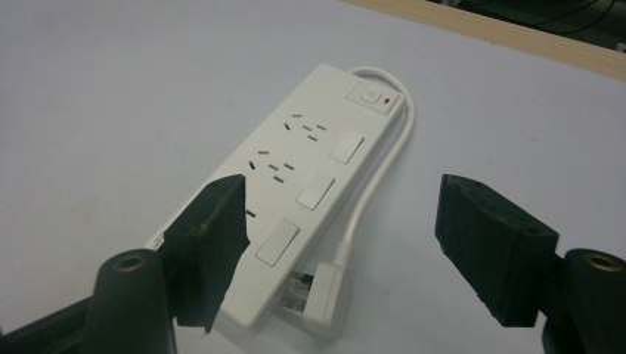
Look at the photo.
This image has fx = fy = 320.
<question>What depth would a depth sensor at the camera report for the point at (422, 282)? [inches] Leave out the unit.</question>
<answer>8.2</answer>
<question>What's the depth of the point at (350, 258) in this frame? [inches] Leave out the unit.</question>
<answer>7.8</answer>
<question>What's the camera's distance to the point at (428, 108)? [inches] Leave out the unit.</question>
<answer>11.5</answer>
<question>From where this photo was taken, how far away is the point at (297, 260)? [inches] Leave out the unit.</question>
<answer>7.6</answer>
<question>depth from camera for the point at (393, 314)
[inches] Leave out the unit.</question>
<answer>7.7</answer>
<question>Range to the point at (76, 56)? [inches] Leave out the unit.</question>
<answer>13.6</answer>
